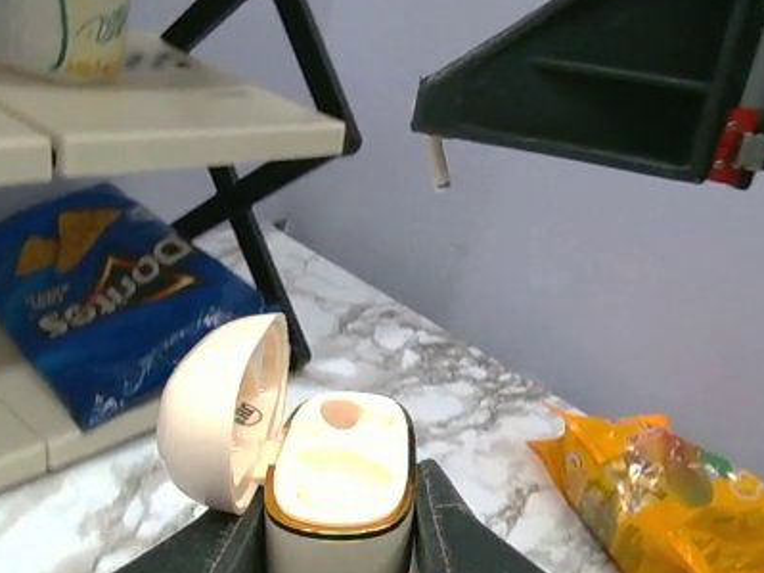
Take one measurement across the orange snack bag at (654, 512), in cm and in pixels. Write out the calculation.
True span ≈ 11.5 cm
Edges: (607, 548), (724, 460)
Apparent span = √((724 - 607)² + (548 - 460)²) = 146 px
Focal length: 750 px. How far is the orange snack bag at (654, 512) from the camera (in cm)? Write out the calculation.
Depth = focal length · true span / apparent span = 750 · 11.5 / 146 = 59.1 cm
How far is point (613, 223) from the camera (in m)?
0.743
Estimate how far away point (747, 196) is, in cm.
66.4
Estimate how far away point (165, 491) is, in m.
0.529
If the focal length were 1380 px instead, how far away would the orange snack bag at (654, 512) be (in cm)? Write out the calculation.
Depth = focal length · true span / apparent span = 1380 · 11.5 / 146 = 108.7 cm
